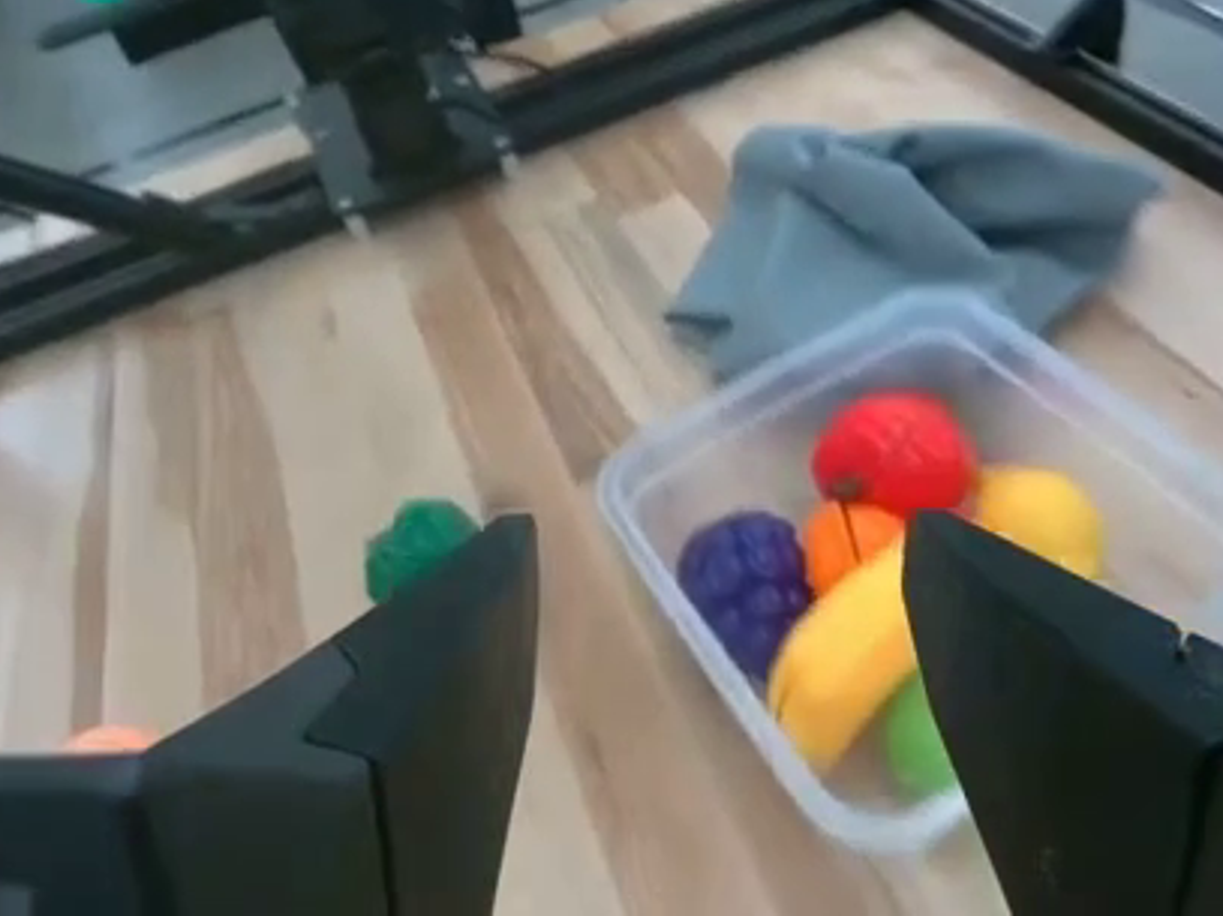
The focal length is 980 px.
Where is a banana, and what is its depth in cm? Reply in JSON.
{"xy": [845, 662], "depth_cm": 29.3}
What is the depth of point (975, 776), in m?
0.089
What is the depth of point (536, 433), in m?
0.472
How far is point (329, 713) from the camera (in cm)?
6.3
